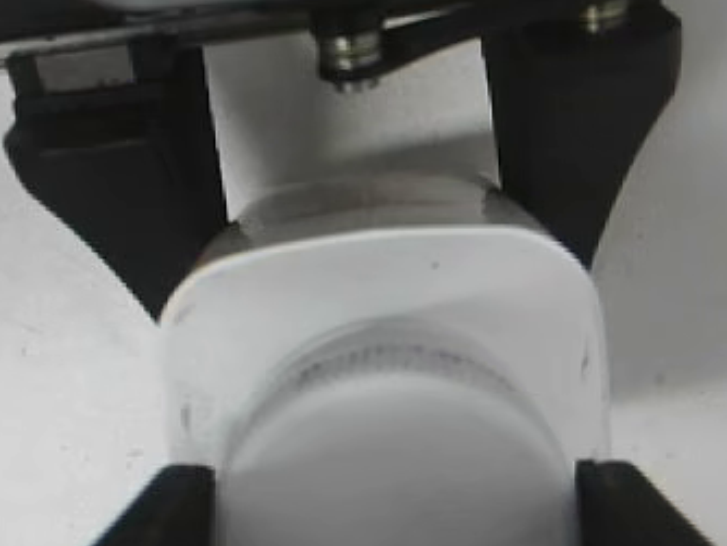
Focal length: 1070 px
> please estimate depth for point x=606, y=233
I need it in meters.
0.221
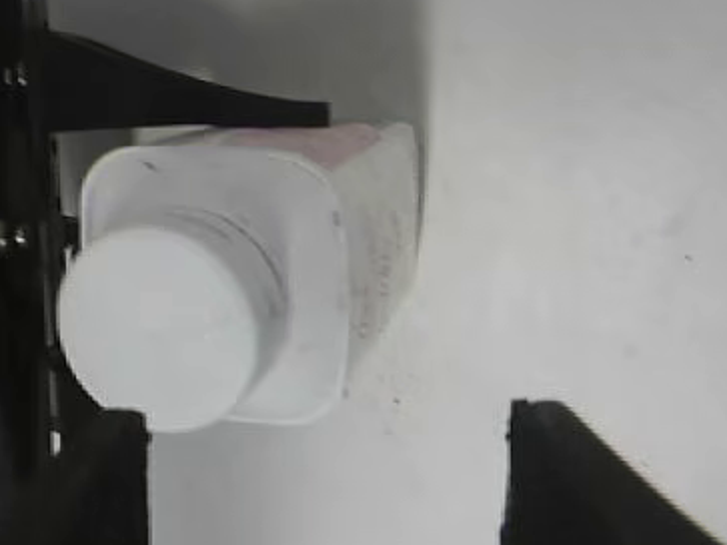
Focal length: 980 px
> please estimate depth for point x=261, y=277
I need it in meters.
0.175
